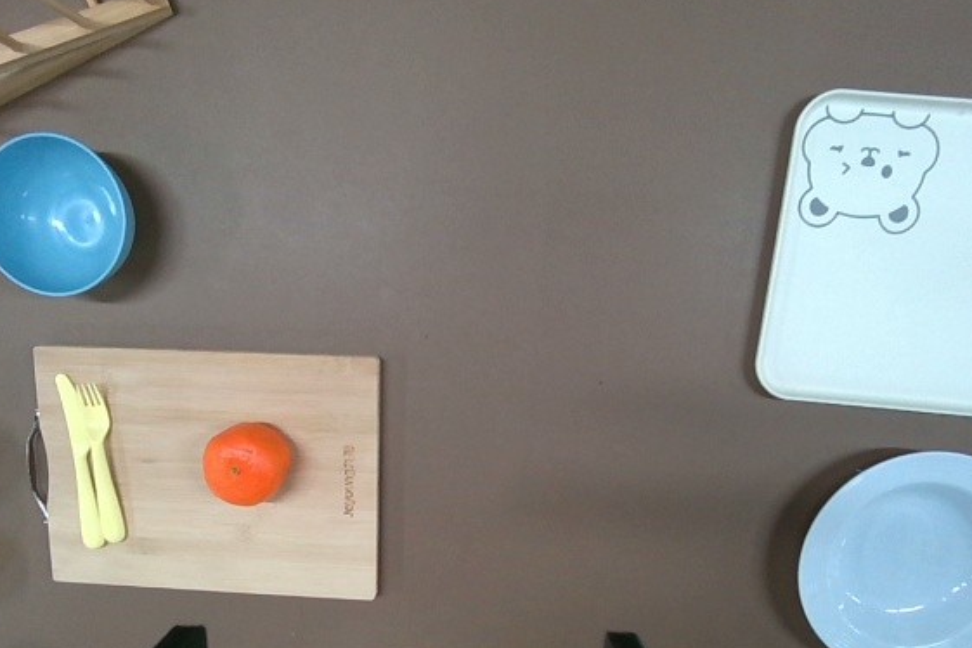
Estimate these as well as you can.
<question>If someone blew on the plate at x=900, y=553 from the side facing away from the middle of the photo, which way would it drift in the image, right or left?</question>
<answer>Left</answer>
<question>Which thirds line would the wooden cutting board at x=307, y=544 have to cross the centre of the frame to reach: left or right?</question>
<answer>Right</answer>
